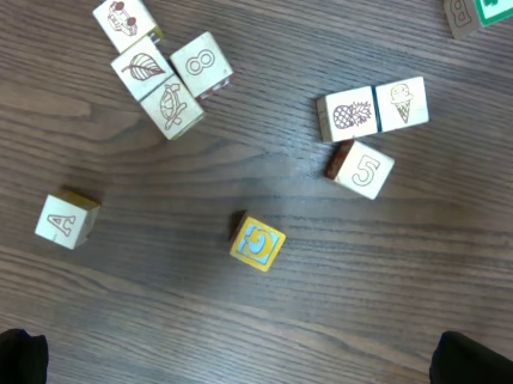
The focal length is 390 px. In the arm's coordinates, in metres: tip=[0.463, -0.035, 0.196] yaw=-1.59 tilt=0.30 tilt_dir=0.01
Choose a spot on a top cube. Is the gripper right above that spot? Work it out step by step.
Top cube: pixel (128, 34)
Going straight down, the gripper lands at: (225, 220)
Offset right in the image ≈ -0.061 m
Offset up in the image ≈ 0.124 m
Image right, in the arm's axes = (cos(yaw), sin(yaw)) = (cos(-1.59), sin(-1.59)) = (-0.019, -1.000)
Image up, in the arm's axes = (-sin(yaw), cos(yaw)) = (1.000, -0.019)
Move = offset right × image right + offset up × image up = -0.061 × (-0.019, -1.000) + 0.124 × (1.000, -0.019) = (0.125, 0.059) m
Target = tip + move = (0.463, -0.035) + (0.125, 0.059) = (0.588, 0.024) m
Length of the move = √(0.125² + 0.059²) = 0.138 m
Lined up (within 0.02 m)? 0.138 ≥ 0.02, so no
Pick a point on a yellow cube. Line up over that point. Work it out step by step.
Yellow cube: pixel (258, 241)
Going straight down, the gripper lands at: (225, 220)
Offset right in the image ≈ 0.023 m
Offset up in the image ≈ -0.009 m
Image right, in the arm's axes = (cos(yaw), sin(yaw)) = (cos(-1.59), sin(-1.59)) = (-0.019, -1.000)
Image up, in the arm's axes = (-sin(yaw), cos(yaw)) = (1.000, -0.019)
Move = offset right × image right + offset up × image up = 0.023 × (-0.019, -1.000) + (-0.009) × (1.000, -0.019) = (-0.009, -0.023) m
Target = tip + move = (0.463, -0.035) + (-0.009, -0.023) = (0.454, -0.058) m
Length of the move = √((-0.009)² + (-0.023)²) = 0.025 m
Lined up to begin with (within 0.02 m)? 0.025 ≥ 0.02, so no
